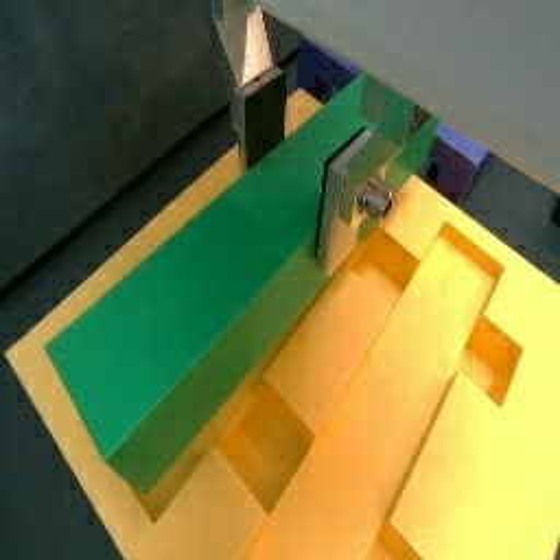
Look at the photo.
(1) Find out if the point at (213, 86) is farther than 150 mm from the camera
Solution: yes
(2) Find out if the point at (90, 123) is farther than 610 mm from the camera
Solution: no
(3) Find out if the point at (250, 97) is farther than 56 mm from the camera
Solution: yes
